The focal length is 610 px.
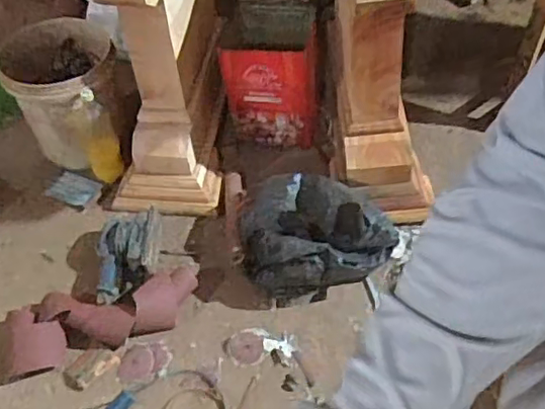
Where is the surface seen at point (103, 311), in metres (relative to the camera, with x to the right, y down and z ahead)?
(-0.402, 0.254, 1.467)

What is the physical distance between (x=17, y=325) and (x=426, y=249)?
1.292 m

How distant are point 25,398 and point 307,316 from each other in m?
0.660

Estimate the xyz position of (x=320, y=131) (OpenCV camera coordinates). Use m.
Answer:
(0.140, -0.216, 1.803)

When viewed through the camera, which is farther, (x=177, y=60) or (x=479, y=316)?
(x=177, y=60)

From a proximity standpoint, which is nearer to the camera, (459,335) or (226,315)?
(459,335)

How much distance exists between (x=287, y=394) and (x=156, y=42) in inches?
35.54

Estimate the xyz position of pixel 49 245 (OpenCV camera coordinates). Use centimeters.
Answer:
(-59.4, 10.9, 164.0)

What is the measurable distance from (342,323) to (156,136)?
2.337 feet

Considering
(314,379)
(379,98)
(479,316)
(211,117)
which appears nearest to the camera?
(479,316)

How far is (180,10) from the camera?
1504 mm

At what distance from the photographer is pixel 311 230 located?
58.92 inches

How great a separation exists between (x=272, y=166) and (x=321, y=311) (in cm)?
52.7

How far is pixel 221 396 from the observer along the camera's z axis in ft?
4.483

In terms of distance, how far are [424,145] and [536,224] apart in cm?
159.2

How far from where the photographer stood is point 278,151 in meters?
1.814

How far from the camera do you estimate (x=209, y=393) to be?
1.377 m

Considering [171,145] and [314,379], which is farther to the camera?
[171,145]

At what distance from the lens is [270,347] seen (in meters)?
1.438

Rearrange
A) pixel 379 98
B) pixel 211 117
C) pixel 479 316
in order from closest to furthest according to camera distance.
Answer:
pixel 479 316
pixel 379 98
pixel 211 117

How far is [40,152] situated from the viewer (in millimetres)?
1832

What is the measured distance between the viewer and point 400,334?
1.122 ft

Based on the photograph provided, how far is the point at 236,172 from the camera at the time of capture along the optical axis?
178.6cm
